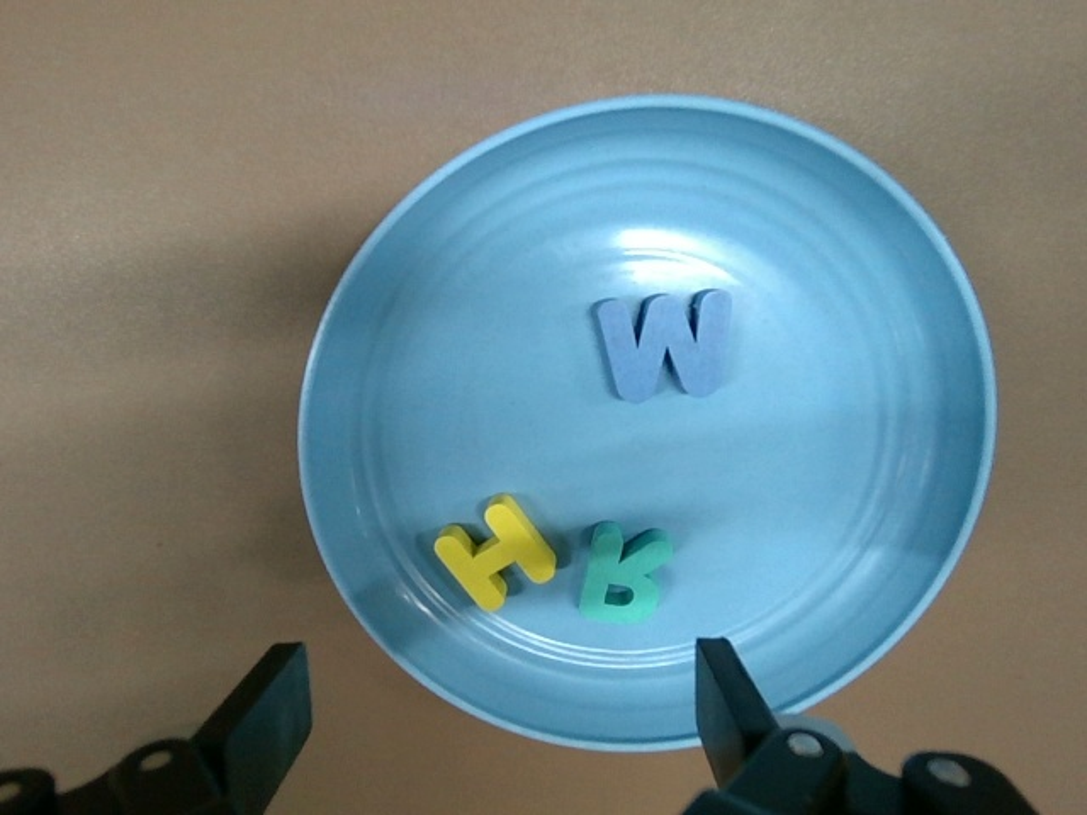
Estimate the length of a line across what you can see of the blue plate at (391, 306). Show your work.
Real size ≈ 19.5 cm
Edges: (313, 527), (980, 316)
Size in pixels = √((980 − 313)² + (527 − 316)²) = 700 px
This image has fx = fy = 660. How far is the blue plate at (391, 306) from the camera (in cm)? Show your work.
Depth = focal length × real size ÷ size in pixels = 660 × 19.5 ÷ 700 = 18.4 cm
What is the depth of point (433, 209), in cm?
17.3
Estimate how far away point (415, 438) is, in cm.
20.2
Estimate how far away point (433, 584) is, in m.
0.21
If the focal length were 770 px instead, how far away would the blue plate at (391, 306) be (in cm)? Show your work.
Depth = focal length × real size ÷ size in pixels = 770 × 19.5 ÷ 700 = 21.4 cm
